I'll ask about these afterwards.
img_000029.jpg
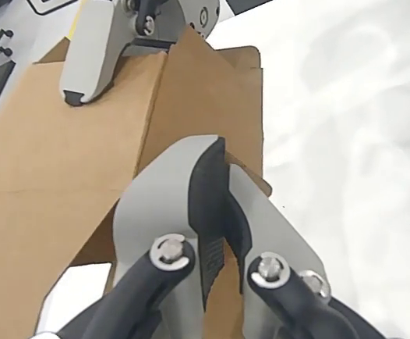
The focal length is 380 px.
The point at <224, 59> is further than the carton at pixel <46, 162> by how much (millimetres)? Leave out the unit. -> 63
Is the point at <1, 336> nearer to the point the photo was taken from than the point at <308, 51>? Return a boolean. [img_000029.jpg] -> True
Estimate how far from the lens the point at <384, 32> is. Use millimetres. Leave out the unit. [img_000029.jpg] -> 422
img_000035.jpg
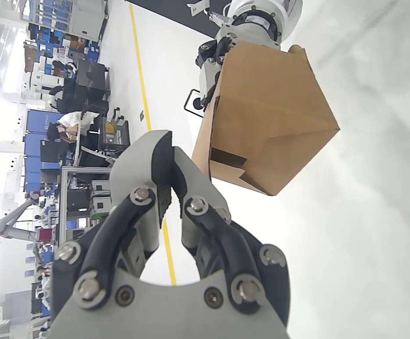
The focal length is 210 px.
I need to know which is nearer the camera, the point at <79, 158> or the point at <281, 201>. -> point at <281, 201>
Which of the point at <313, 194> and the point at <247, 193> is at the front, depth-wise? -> point at <313, 194>
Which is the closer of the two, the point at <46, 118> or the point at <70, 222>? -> point at <70, 222>
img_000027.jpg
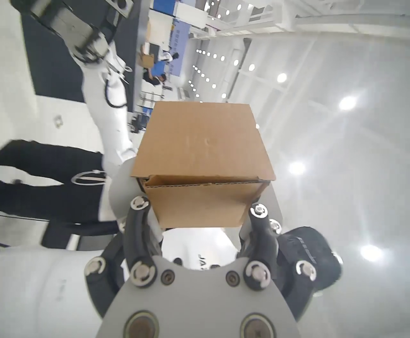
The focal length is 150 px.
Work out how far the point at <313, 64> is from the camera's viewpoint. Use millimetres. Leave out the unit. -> 4966
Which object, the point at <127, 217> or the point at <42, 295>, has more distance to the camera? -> point at <42, 295>
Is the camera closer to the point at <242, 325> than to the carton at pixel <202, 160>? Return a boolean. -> True
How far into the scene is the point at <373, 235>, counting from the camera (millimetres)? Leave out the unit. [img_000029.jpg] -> 329
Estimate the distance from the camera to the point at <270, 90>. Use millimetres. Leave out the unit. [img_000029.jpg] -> 476
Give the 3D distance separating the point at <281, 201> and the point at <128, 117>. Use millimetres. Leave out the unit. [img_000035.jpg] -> 3011
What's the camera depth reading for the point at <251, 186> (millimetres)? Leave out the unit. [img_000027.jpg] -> 94
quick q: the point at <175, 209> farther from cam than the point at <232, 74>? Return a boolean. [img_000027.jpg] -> False
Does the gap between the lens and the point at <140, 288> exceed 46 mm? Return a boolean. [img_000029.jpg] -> True
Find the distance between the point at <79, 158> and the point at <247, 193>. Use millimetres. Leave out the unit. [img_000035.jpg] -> 3042
